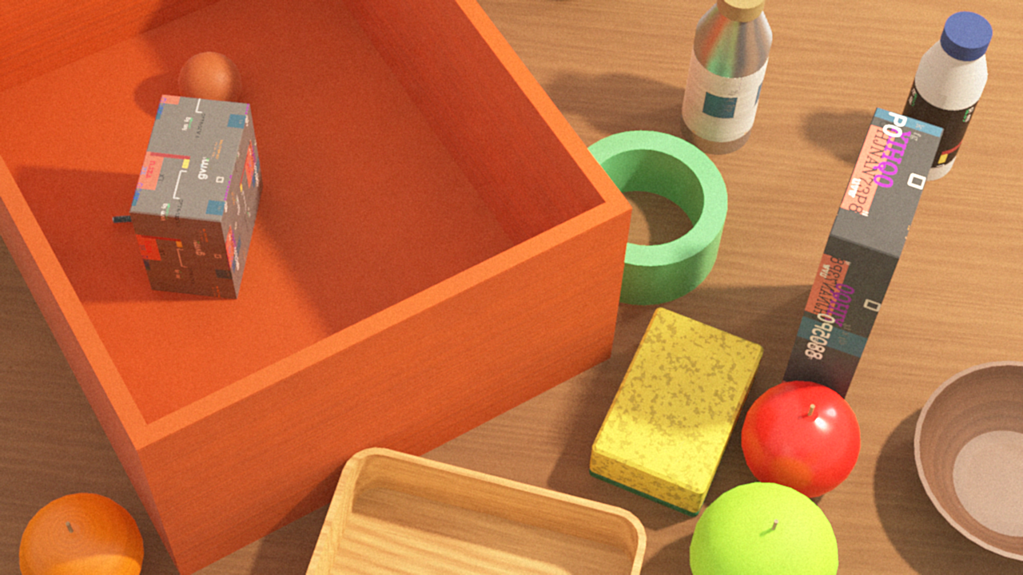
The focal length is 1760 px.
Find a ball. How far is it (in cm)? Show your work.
Location: (210, 78)
Edge pixels: (180, 72), (241, 79)
Size in the image = sqrt((241 - 180)**2 + (79 - 72)**2) = 61 px
Actual size ~ 4.1 cm
Distance from the camera = focal length * actual size / size in the image = 1760 * 4.1 / 61 = 118.3 cm
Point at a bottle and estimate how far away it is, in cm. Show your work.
Location: (951, 84)
Edge pixels: (913, 81), (975, 106)
Size in the image = sqrt((975 - 913)**2 + (106 - 81)**2) = 67 px
Actual size ~ 4.3 cm
Distance from the camera = focal length * actual size / size in the image = 1760 * 4.3 / 67 = 113.0 cm
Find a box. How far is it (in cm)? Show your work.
Location: (197, 196)
Edge pixels: (175, 291), (219, 100)
Size in the image = sqrt((219 - 175)**2 + (291 - 100)**2) = 196 px
Actual size ~ 12.7 cm
Distance from the camera = focal length * actual size / size in the image = 1760 * 12.7 / 196 = 114.0 cm
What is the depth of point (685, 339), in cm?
109.0
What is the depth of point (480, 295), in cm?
96.3
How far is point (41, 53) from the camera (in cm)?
121.2
